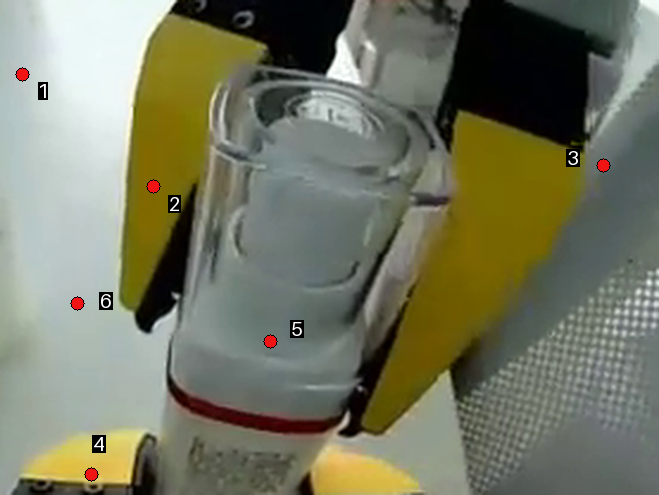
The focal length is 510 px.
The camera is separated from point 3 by 0.20 m.
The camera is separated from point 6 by 0.19 m.
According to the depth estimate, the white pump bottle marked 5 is 0.07 m from the camera.
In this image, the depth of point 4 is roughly 0.08 m.
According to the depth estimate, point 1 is 0.32 m from the camera.
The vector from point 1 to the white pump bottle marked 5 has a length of 0.37 m.
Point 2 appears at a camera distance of 0.07 m.
